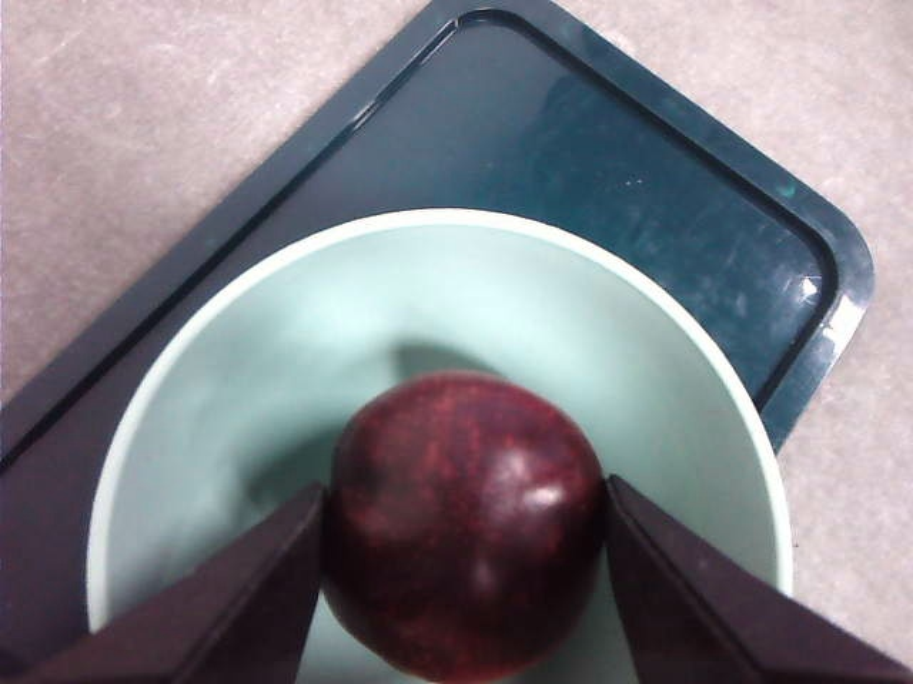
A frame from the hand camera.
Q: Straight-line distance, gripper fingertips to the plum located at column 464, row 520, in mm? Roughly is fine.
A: 17 millimetres
